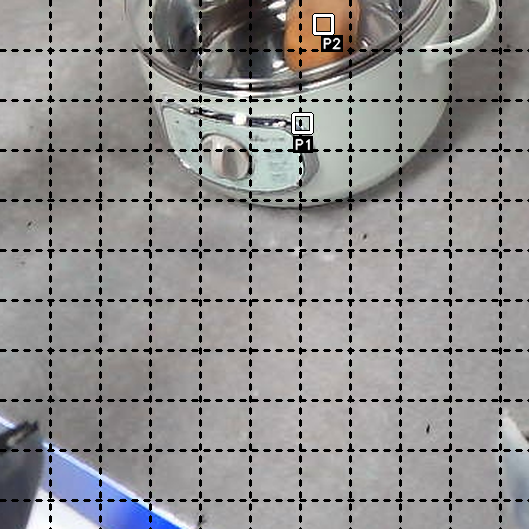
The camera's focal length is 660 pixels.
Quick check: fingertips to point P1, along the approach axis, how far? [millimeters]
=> 345 mm
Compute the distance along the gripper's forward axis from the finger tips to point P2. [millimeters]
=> 438 mm
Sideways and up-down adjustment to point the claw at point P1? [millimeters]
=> right by 13 mm, then up by 29 mm
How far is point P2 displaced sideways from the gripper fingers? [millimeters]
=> right by 31 mm
